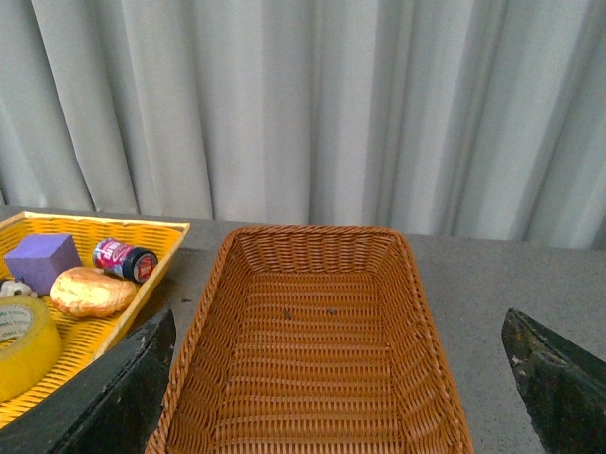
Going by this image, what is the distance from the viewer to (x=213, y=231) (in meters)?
0.66

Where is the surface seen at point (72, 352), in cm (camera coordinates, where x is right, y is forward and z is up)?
(-25.1, 42.5, -13.8)

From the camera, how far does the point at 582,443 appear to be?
0.248 ft

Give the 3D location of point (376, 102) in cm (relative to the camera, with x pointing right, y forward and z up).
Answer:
(10.6, 57.4, 18.1)

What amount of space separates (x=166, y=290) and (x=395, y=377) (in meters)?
0.31

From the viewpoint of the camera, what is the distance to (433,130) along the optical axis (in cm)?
59.2

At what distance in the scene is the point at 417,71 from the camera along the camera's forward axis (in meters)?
0.57

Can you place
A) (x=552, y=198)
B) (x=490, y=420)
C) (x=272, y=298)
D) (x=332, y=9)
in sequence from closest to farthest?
(x=490, y=420), (x=272, y=298), (x=332, y=9), (x=552, y=198)

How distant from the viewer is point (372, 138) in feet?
1.98

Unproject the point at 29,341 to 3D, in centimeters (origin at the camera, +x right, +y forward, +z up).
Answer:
(-26.5, 37.7, -11.2)

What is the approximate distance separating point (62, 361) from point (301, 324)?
260mm

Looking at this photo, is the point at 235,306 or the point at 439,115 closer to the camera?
the point at 235,306

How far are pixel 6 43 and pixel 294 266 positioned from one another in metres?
0.52

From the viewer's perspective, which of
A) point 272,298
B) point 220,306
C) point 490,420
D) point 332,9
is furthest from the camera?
point 332,9

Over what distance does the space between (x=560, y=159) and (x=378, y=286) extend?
0.36 meters

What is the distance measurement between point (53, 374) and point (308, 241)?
326 mm

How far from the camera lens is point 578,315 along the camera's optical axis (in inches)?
19.39

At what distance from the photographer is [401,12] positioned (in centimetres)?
53.4

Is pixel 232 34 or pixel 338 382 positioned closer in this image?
pixel 338 382

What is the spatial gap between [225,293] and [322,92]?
1.085 feet

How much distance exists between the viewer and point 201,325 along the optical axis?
0.38 m

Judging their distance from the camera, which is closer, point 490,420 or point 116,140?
point 490,420

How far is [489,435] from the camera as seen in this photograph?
35.4 cm
